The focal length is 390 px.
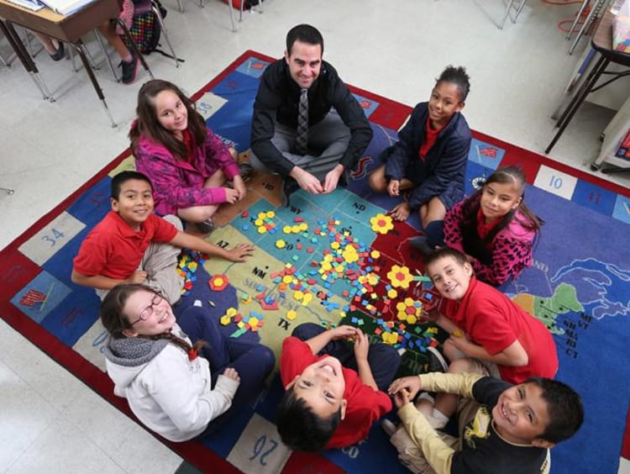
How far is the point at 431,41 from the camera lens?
3252 mm

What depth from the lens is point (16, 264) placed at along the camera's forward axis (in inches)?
76.7

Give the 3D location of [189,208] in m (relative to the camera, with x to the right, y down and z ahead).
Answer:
(-0.64, -0.15, 1.97)

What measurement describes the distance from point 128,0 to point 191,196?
5.89 feet

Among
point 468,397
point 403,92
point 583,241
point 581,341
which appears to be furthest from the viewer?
point 403,92

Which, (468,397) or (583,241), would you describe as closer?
(468,397)

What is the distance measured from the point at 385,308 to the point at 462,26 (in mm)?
2839

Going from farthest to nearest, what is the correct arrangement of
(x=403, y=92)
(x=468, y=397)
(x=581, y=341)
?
(x=403, y=92) > (x=581, y=341) > (x=468, y=397)

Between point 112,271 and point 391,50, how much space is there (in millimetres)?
2689

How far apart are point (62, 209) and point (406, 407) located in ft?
6.66

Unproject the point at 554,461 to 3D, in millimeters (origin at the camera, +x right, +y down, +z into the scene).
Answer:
(911, 854, 1476)

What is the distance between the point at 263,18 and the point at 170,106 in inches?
84.9

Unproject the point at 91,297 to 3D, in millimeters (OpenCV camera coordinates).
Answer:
(-1056, 284, 1839)

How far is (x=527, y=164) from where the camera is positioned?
7.82ft

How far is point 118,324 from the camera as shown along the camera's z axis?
1207 mm

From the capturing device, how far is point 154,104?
5.60ft

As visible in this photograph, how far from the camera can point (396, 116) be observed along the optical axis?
2.64 metres

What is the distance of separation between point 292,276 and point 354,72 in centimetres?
183

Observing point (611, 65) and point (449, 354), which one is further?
point (611, 65)

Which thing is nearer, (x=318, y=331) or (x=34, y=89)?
(x=318, y=331)

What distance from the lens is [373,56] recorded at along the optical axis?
3.09 metres

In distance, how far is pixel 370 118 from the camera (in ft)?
8.59

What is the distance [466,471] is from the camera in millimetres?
1159
